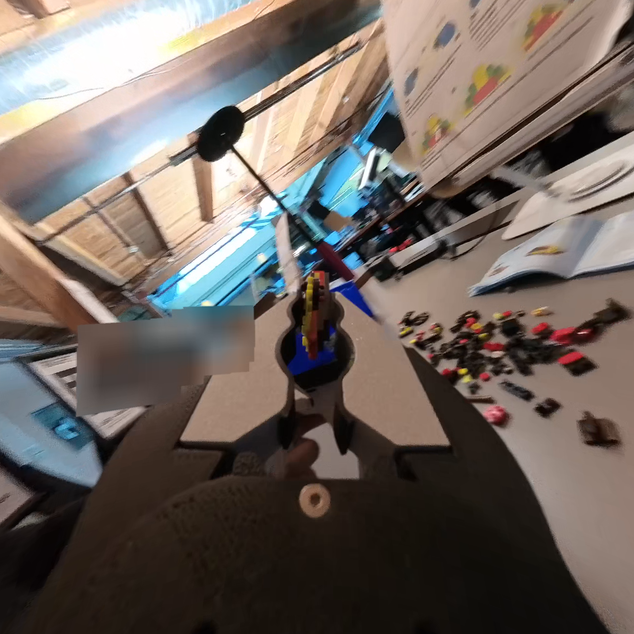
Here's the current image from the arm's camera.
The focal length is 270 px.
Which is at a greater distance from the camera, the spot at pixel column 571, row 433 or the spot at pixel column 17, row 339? spot at pixel column 17, row 339
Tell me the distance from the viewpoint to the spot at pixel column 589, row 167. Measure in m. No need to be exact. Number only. 0.4
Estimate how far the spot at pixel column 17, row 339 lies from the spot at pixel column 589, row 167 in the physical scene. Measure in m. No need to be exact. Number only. 6.4
